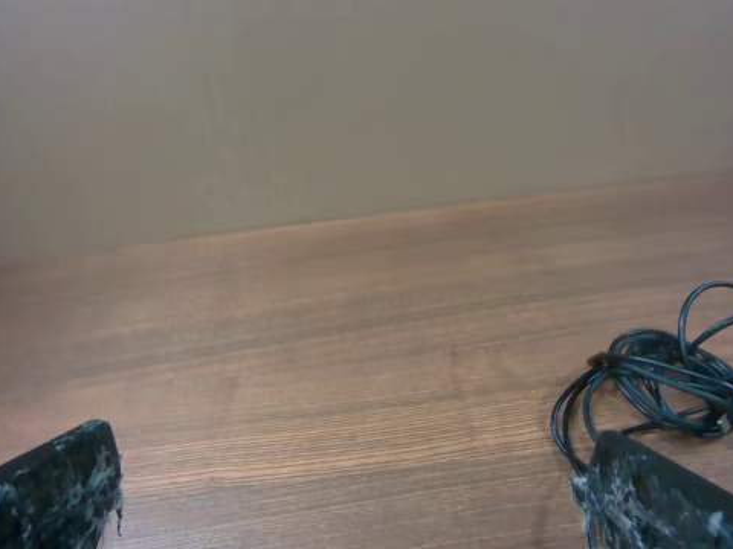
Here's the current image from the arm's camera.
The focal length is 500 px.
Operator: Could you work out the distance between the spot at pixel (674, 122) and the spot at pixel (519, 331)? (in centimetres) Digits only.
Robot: 39.6
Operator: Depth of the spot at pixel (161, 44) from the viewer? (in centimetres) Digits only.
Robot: 51.8
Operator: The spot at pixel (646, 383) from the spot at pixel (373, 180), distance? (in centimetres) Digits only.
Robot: 39.3
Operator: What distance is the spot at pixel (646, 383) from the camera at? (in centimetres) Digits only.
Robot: 29.9
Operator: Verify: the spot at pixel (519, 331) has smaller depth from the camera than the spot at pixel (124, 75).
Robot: Yes.
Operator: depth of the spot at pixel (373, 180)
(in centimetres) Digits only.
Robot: 60.8
